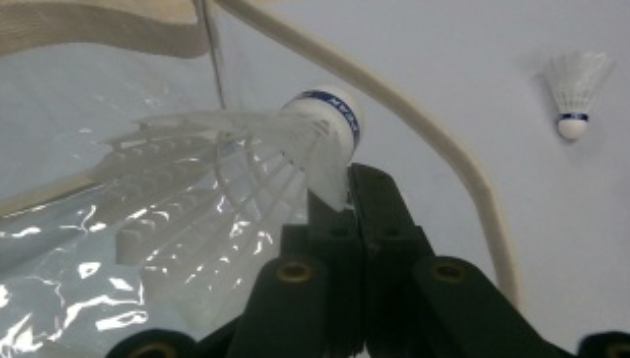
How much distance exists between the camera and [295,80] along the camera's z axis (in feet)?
1.294

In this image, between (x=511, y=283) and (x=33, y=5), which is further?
(x=33, y=5)

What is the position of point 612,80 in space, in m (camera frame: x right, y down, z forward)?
(0.334, -0.111, 0.500)

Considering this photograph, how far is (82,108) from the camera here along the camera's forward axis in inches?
13.24

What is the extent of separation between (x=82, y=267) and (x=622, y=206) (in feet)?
1.604

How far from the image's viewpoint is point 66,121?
0.331 metres

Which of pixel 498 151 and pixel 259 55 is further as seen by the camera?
pixel 498 151

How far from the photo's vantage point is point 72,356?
28.3 cm

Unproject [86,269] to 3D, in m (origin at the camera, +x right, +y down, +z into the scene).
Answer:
(-0.159, 0.063, 0.301)

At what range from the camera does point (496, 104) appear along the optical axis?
17.55 inches

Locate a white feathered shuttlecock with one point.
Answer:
[279, 147]

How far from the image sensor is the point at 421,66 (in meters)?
0.438

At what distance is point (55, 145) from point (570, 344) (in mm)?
445

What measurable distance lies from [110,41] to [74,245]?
164 mm

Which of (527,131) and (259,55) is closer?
(259,55)

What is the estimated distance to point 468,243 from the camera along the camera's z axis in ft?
1.261

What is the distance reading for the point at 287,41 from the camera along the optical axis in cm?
16.3

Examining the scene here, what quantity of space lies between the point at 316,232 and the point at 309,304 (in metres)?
0.022
